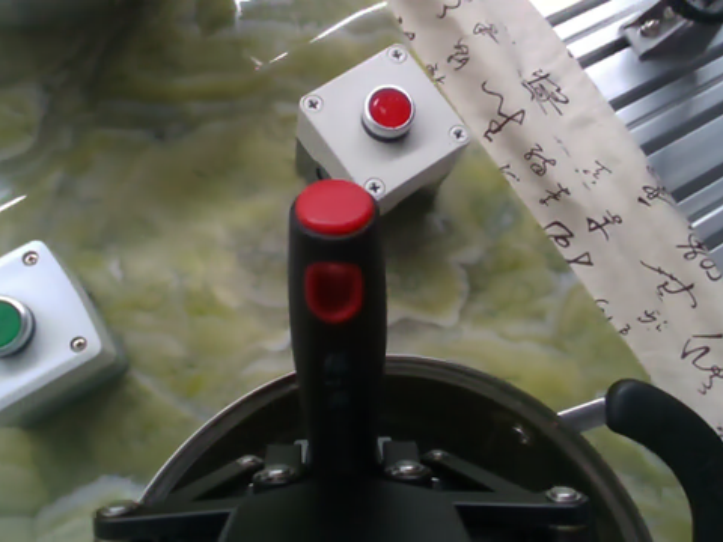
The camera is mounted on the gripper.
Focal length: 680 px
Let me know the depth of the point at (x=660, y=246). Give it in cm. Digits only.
46.7

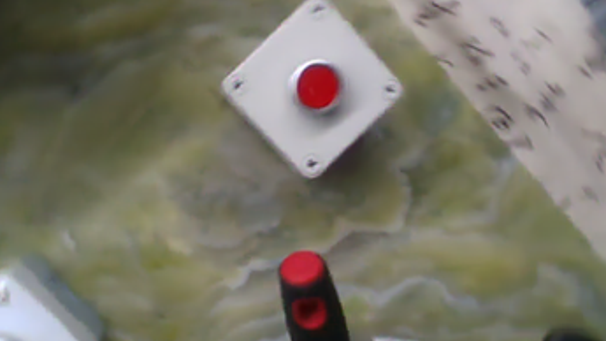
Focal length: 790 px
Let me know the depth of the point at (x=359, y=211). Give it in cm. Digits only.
52.7

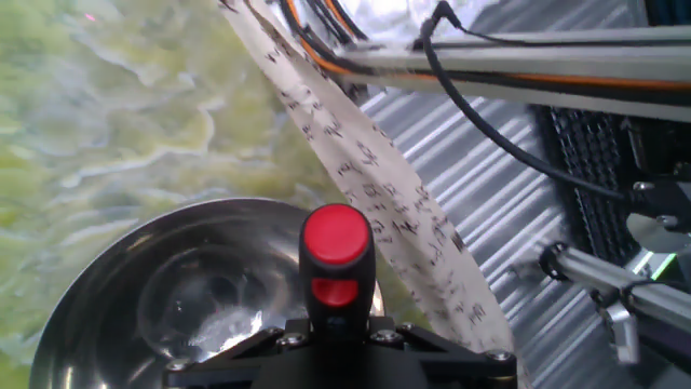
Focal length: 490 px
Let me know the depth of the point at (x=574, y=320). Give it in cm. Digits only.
85.6

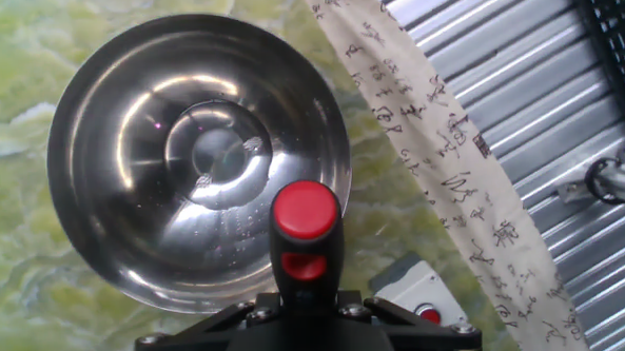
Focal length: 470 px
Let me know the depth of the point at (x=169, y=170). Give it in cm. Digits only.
54.8

